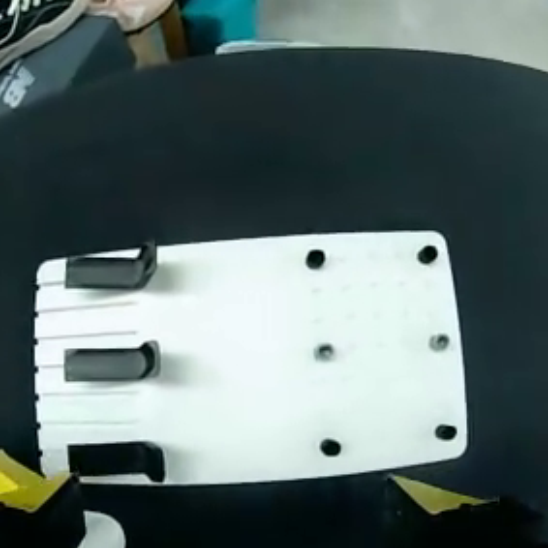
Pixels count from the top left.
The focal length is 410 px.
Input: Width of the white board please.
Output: 159 mm
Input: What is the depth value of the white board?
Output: 264 mm
